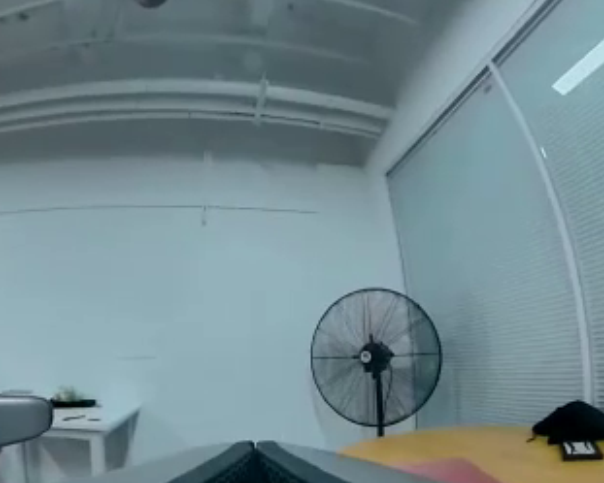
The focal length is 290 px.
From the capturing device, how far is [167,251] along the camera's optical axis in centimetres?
178.5

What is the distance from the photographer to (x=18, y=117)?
1.437 metres

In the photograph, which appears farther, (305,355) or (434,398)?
(305,355)

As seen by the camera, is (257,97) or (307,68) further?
(307,68)

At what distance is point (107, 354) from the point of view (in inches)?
56.69

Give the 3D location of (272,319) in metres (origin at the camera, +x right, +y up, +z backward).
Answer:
(-0.179, -0.485, -1.787)

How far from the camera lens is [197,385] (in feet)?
4.959

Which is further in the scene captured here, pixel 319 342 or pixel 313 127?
pixel 313 127

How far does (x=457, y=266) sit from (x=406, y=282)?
426mm

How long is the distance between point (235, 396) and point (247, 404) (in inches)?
3.37

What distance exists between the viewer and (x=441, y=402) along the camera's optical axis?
55.52 inches

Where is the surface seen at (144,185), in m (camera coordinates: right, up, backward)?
(-1.094, 0.435, -1.926)

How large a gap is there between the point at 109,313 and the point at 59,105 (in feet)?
4.686

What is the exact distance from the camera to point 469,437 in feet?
2.641

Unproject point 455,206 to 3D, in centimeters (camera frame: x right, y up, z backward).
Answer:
(81.4, 20.5, -152.5)

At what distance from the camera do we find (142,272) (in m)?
1.689

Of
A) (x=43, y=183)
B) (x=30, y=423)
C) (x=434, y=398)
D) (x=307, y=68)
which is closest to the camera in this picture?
(x=30, y=423)

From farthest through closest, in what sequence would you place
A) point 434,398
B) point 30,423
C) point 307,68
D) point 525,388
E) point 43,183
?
point 307,68, point 43,183, point 434,398, point 525,388, point 30,423

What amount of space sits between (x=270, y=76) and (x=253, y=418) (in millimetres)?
2624

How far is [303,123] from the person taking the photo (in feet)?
6.791

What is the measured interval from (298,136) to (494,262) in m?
1.742

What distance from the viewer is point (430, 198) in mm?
1709

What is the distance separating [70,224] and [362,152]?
2269 millimetres
